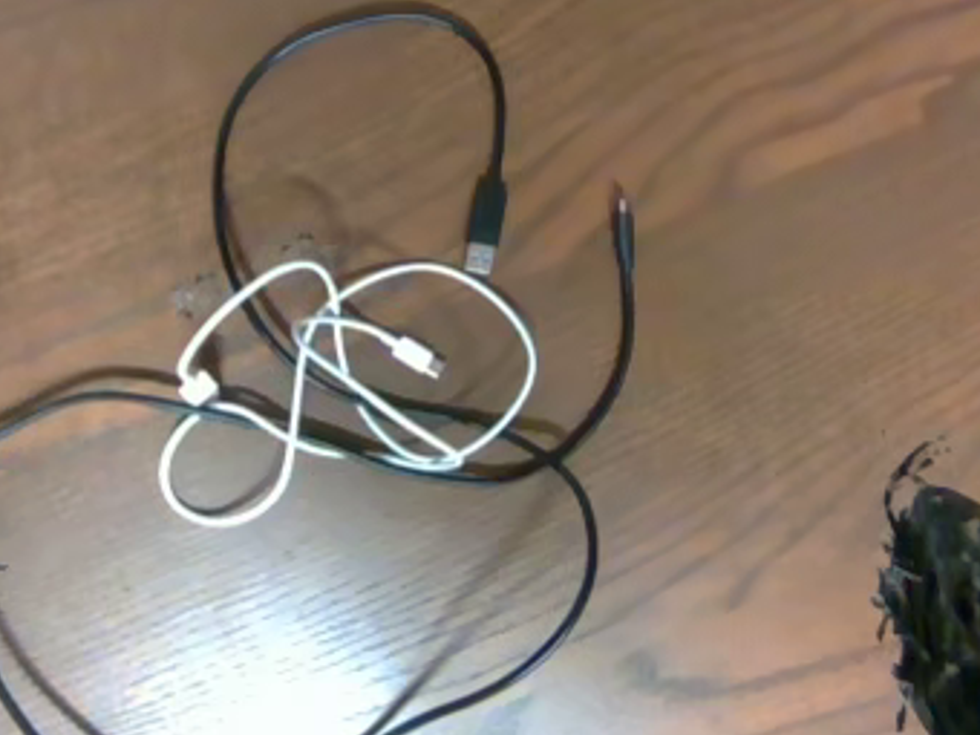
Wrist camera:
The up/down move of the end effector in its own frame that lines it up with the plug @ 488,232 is 10.1 cm down.
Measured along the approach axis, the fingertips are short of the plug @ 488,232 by 32.7 cm.
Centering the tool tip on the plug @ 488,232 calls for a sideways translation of 4.0 cm right.
